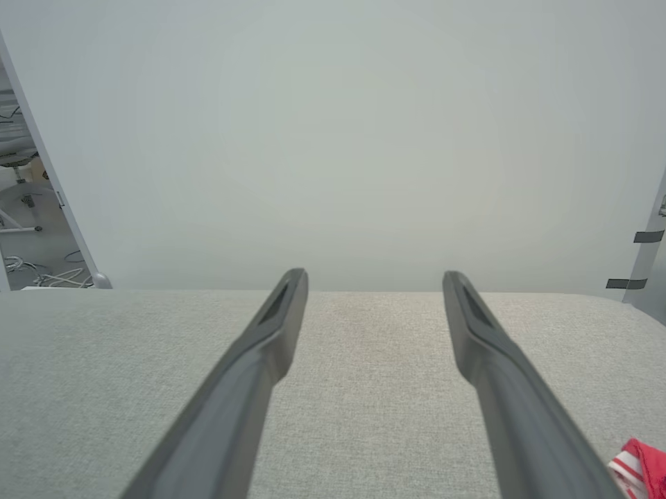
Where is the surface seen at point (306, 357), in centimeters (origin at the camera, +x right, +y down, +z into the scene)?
(-2.6, 11.4, 36.1)

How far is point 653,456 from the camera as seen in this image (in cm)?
20.2

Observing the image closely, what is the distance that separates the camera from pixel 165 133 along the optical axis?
2.210 feet

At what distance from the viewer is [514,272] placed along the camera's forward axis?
61.3cm

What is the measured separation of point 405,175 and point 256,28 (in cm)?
33.8

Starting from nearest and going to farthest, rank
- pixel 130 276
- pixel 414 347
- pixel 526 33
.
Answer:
pixel 414 347 → pixel 526 33 → pixel 130 276

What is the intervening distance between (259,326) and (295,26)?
0.579 meters

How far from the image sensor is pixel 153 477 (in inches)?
2.16

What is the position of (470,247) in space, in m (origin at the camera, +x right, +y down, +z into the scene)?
(0.256, -0.003, 0.615)

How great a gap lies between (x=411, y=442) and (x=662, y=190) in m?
0.579

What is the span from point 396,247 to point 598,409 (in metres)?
0.422

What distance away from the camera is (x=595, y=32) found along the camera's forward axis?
431 millimetres

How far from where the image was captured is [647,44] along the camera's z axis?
1.373ft

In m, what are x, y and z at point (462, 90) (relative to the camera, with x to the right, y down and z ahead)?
(0.201, -0.248, 0.509)

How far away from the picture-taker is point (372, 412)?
0.291m

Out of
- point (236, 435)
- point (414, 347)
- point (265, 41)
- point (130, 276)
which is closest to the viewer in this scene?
point (236, 435)

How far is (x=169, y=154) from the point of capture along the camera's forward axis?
693 millimetres

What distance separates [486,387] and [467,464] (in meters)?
0.224

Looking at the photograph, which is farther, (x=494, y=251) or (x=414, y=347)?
(x=494, y=251)

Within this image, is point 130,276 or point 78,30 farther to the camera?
point 130,276

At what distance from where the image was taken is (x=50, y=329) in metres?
0.463

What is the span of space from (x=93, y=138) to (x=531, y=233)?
0.874 meters

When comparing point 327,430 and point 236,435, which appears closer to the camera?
point 236,435
